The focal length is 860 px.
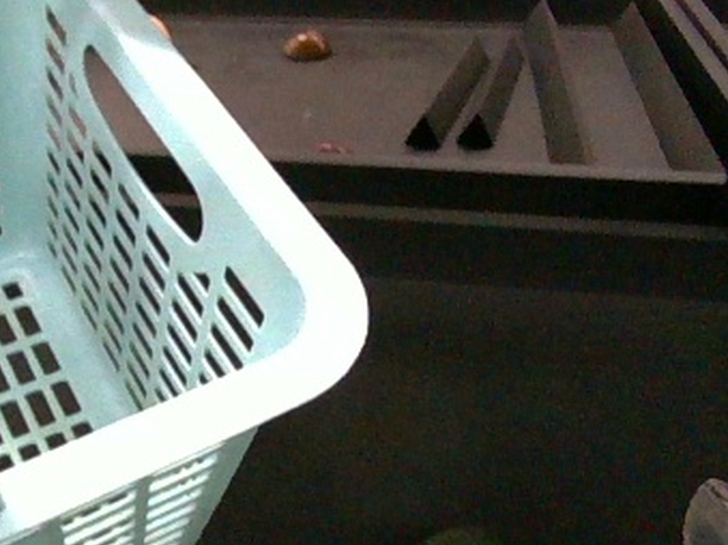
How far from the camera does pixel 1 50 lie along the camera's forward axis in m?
0.397

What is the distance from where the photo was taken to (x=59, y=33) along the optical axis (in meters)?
0.363

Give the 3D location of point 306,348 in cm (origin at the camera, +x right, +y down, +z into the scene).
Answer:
(-1.6, 2.1, 22.9)

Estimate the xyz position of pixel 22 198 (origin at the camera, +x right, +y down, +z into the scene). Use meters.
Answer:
(-0.188, -0.041, 0.456)

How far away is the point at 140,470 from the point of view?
0.198 metres

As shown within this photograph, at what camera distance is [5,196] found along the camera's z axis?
452mm

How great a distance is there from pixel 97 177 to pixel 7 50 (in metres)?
0.093

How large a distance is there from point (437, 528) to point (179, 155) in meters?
0.340

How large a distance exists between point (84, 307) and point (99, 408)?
0.061 metres

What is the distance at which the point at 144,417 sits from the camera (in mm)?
209

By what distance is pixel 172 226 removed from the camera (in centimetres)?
32.2

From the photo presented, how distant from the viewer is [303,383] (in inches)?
8.69

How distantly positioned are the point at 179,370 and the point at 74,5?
0.511 feet

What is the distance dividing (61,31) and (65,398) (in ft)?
0.596

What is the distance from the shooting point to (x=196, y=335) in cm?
33.0

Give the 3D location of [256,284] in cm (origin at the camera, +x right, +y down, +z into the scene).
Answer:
(-3.4, 0.4, 27.0)

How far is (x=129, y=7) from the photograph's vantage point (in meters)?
0.321

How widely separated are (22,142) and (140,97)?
15.8 cm
